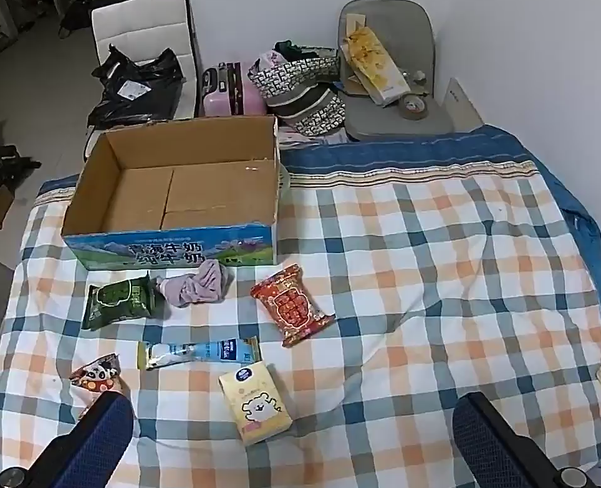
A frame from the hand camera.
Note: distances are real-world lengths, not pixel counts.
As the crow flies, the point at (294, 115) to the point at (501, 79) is 710 mm.
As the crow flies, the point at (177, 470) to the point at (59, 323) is 306 mm.
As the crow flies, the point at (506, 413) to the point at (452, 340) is 146 mm.
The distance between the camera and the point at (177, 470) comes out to 404 mm.
